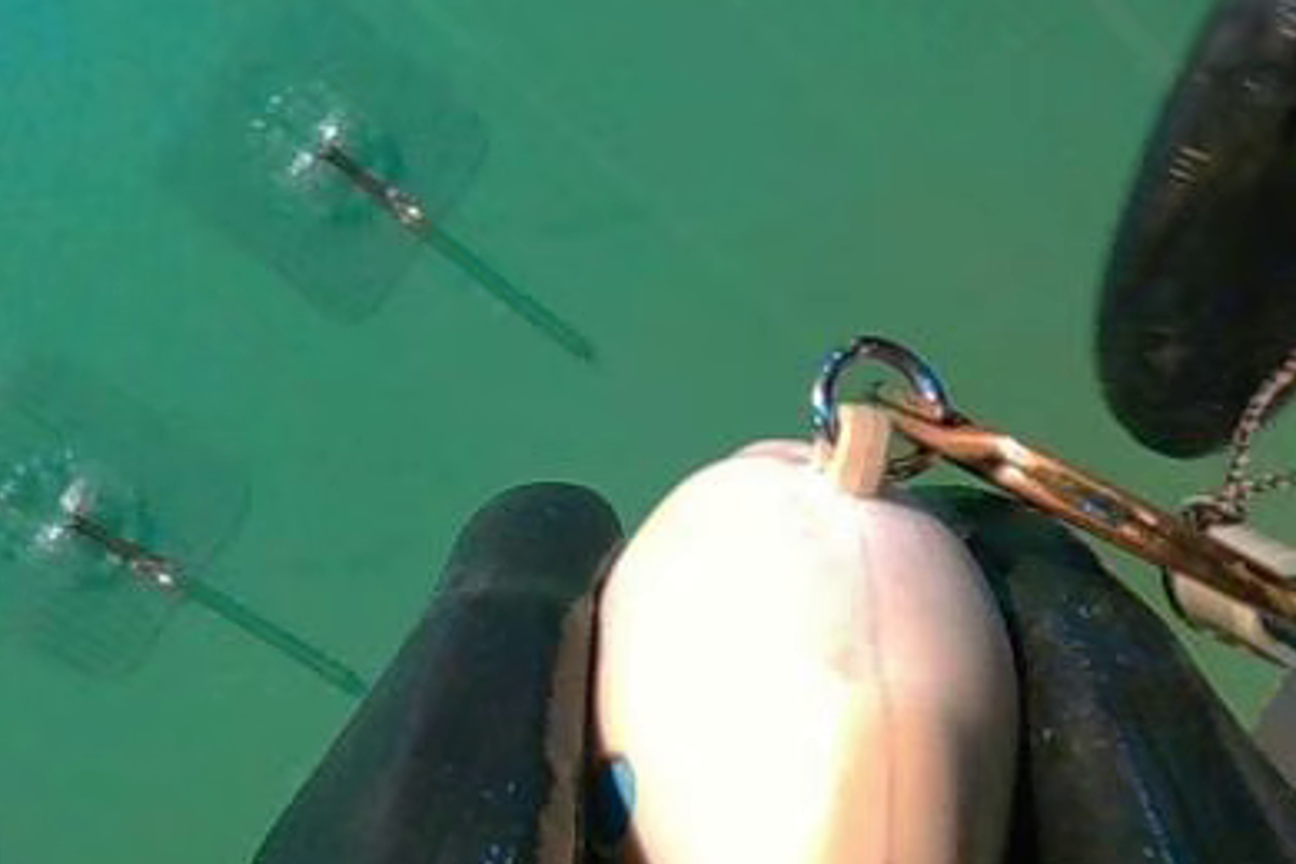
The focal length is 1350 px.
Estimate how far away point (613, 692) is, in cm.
7.2
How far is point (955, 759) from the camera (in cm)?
6.6
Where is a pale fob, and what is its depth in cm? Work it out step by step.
Position in the image: (805, 682)
Endpoints: (629, 820), (1005, 820)
Size in the image = 1005 − 629 = 376 px
Real size ≈ 1.9 cm
Distance = focal length × real size / size in the image = 1350 × 1.9 / 376 = 6.8 cm
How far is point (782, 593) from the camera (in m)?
0.069
